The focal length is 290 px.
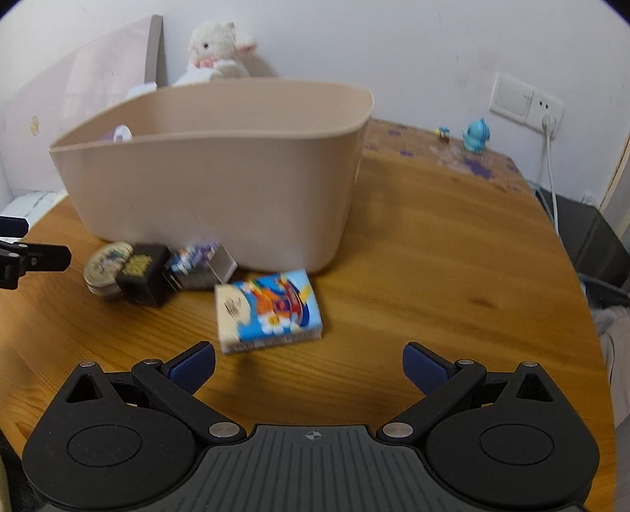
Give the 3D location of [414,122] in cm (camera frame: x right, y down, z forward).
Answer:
(21.0, -31.1, 52.3)

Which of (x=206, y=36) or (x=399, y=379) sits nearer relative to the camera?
(x=399, y=379)

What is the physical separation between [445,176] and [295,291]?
12.16 inches

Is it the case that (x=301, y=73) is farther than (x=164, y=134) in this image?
Yes

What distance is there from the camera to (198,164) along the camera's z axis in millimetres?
152

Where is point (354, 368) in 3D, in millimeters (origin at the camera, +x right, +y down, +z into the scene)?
(25, 59, 175)

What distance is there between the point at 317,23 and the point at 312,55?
75mm

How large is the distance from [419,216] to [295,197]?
7.09 inches

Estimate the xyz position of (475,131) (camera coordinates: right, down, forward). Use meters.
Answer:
(0.303, -0.265, 0.441)

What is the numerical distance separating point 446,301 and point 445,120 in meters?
0.47

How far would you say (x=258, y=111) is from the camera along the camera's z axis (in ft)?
0.99

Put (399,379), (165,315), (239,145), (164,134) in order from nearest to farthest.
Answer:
(239,145) → (399,379) → (165,315) → (164,134)

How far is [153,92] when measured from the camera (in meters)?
0.29

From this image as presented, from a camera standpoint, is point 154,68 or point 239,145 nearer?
point 239,145

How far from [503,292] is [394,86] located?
0.47 metres

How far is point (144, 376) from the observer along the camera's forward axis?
0.246 ft

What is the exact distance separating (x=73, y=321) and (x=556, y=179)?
85.1 centimetres

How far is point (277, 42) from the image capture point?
0.47m

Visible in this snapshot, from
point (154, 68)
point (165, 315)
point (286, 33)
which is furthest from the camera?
point (154, 68)

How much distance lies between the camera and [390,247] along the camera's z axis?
25.6cm

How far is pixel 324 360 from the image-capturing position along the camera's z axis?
0.18 meters

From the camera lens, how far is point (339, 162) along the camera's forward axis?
0.16 metres

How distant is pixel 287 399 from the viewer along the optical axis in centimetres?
15.9
